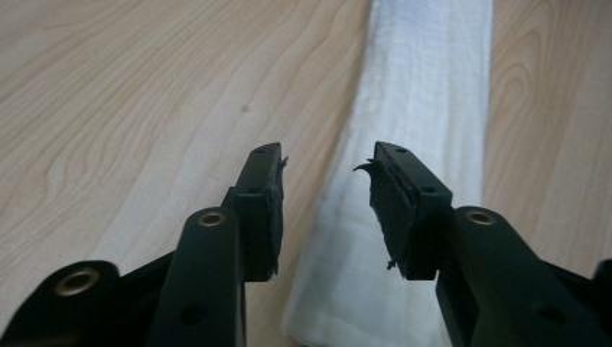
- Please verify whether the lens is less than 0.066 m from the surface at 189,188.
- No
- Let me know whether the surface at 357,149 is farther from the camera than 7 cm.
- Yes
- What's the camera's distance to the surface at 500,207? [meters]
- 0.153 m
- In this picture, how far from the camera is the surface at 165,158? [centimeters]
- 14.8 cm
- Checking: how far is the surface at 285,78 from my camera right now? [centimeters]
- 17.4 cm
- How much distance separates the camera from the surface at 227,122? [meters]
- 0.159 m
